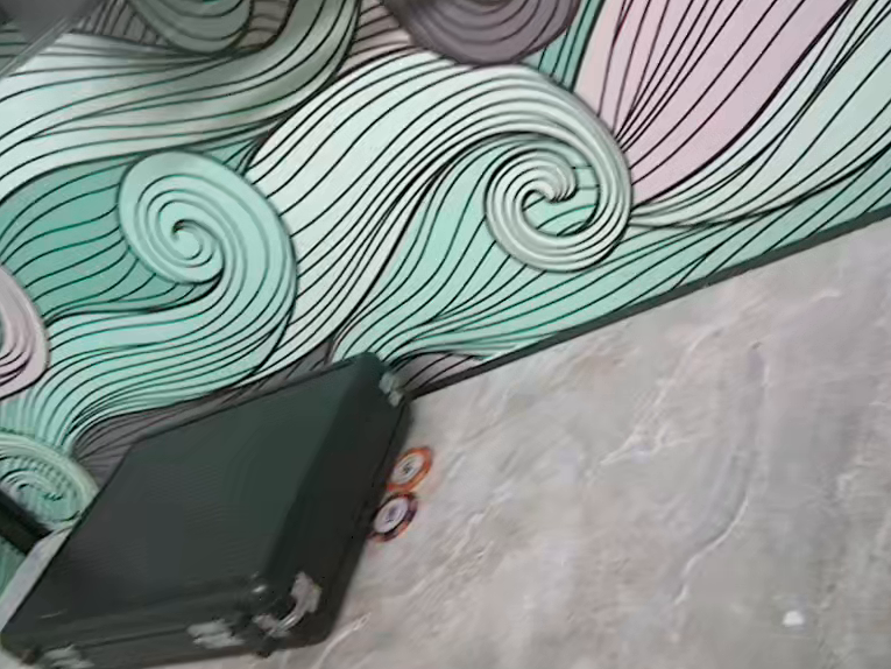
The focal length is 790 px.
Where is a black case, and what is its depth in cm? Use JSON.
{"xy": [206, 557], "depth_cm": 51.6}
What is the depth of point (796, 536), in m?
0.378
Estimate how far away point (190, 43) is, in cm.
55.8
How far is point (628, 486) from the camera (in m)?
0.458
